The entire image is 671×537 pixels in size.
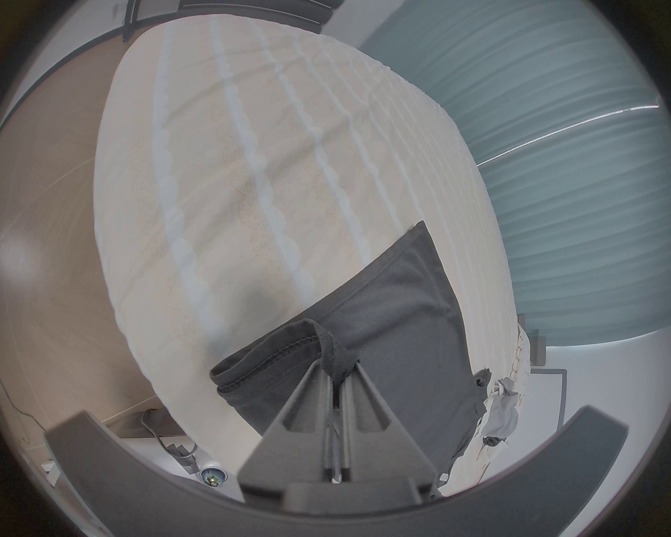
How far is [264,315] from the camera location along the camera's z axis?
5.14 inches

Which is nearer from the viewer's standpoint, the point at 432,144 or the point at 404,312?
the point at 404,312

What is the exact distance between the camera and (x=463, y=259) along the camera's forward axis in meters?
0.364

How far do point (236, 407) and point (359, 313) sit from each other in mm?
132

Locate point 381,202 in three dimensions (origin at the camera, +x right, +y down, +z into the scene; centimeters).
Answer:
(6.0, -8.4, 22.3)

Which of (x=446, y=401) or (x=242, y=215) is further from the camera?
(x=446, y=401)

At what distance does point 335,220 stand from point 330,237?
0.066 feet

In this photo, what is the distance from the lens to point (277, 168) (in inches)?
5.94

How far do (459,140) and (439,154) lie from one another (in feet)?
1.974

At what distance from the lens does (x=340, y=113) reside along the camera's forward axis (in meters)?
0.212

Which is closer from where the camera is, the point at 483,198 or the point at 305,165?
the point at 305,165

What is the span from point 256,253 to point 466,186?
27.84 inches

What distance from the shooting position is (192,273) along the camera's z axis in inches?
4.20

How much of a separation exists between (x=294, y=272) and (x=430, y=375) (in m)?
0.245

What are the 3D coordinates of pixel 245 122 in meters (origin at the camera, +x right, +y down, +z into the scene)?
(-0.087, -0.142, 0.136)

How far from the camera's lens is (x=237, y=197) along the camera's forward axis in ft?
0.422

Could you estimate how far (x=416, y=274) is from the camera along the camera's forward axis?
0.750ft

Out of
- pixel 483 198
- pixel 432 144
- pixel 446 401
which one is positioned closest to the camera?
pixel 446 401

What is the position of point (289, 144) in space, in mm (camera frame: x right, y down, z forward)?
(-46, -126, 160)

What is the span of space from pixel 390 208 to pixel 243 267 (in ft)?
0.641

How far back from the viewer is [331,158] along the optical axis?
0.621ft

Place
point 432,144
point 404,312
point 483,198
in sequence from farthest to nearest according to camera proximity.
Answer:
point 483,198 > point 432,144 > point 404,312

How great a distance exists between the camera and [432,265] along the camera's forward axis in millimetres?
257
